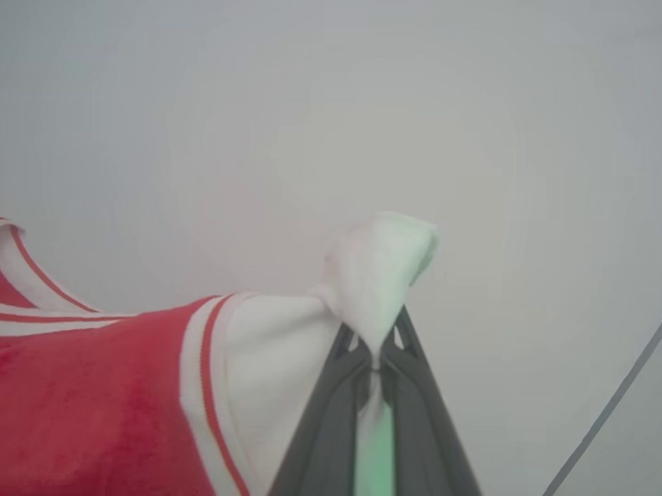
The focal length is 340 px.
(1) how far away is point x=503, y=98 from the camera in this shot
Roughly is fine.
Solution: approx. 35 cm
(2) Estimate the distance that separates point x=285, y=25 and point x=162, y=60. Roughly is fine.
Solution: approx. 14 cm
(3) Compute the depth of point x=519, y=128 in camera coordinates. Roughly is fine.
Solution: approx. 35 cm
